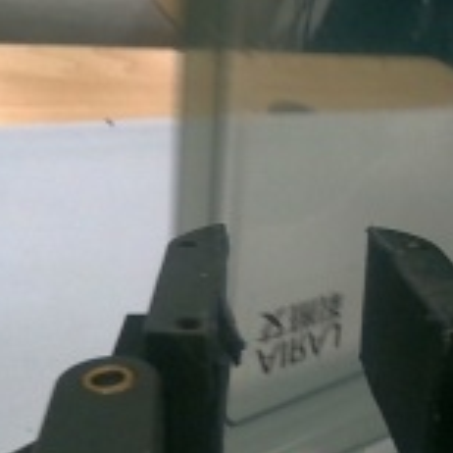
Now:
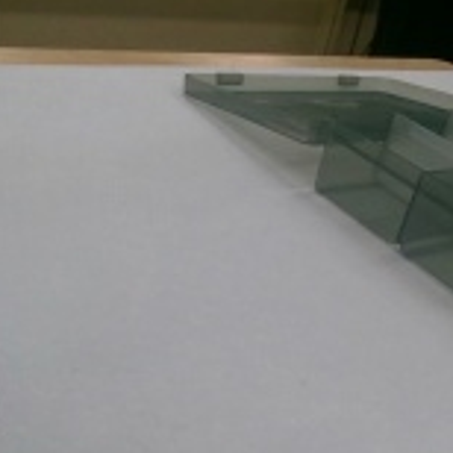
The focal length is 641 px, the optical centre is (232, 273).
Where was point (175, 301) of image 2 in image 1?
out of view
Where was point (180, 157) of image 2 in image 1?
out of view
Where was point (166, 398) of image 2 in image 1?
out of view
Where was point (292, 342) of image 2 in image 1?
out of view
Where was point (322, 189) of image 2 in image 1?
out of view
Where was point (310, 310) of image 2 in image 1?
out of view
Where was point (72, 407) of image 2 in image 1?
out of view
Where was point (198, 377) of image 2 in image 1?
out of view
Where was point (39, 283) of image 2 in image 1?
out of view
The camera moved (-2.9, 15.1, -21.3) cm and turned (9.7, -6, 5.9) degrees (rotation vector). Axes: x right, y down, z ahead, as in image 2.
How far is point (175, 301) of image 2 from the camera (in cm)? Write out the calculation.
In image 1: out of view, so can't triangulate
Estimated depth: about 23.7 cm
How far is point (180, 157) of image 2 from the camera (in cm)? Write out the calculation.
In image 1: out of view, so can't triangulate
Estimated depth: about 34.8 cm
